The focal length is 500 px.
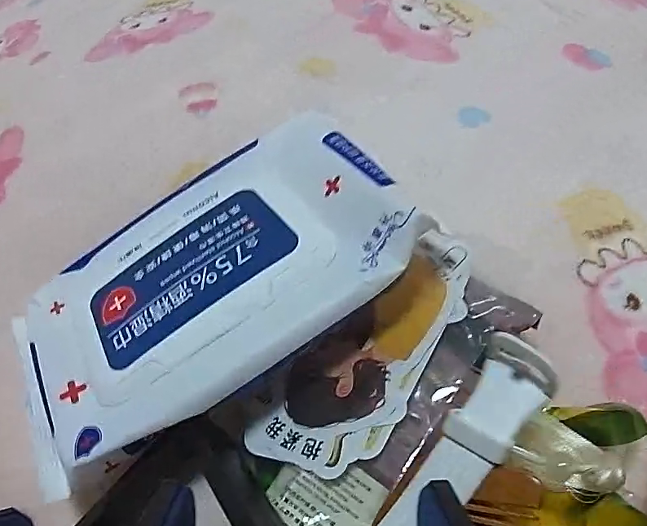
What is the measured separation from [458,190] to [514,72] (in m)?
0.10

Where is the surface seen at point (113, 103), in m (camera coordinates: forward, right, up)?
(0.256, -0.115, 0.094)

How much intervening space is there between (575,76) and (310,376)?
23.2 centimetres

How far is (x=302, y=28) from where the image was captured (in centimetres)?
28.2

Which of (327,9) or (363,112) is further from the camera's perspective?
(327,9)

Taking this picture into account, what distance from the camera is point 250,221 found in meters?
0.18

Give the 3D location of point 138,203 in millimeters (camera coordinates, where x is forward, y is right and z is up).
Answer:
(212, -81, 29)

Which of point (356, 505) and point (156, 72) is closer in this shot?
point (356, 505)

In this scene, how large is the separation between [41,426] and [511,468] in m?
0.16

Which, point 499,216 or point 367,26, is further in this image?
point 367,26

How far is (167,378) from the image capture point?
14.8 centimetres

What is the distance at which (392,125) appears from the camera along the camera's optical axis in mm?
231

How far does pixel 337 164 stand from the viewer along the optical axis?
179 mm

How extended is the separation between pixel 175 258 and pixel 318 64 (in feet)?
0.47

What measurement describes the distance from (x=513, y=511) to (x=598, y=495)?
2.6 cm

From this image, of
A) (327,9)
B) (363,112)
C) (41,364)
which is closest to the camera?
(41,364)

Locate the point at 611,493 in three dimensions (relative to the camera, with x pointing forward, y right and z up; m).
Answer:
(0.113, 0.082, -0.060)

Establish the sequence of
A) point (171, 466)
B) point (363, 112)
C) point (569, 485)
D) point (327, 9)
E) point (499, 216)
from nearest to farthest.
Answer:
point (569, 485), point (171, 466), point (499, 216), point (363, 112), point (327, 9)

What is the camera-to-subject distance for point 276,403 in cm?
15.8

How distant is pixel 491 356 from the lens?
0.488ft

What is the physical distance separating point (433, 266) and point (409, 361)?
36mm

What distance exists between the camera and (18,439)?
0.16 metres

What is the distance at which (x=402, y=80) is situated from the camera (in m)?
0.25
